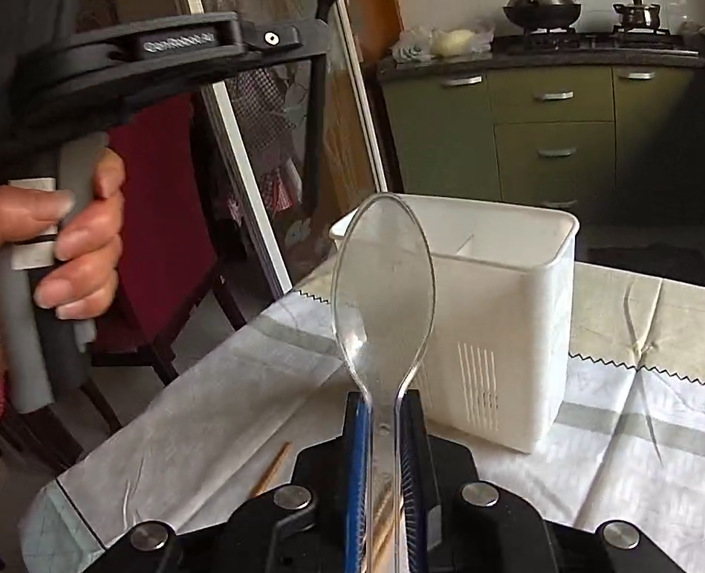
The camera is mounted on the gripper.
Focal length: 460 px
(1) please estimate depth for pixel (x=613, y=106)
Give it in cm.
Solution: 137 cm
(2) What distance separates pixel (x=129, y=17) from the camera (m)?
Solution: 2.35 m
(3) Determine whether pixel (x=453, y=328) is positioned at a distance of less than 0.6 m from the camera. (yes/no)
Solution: yes
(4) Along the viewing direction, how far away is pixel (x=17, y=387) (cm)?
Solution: 17 cm
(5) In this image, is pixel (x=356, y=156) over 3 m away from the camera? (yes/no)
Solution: no
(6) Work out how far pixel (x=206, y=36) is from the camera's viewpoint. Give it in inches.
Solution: 6 in
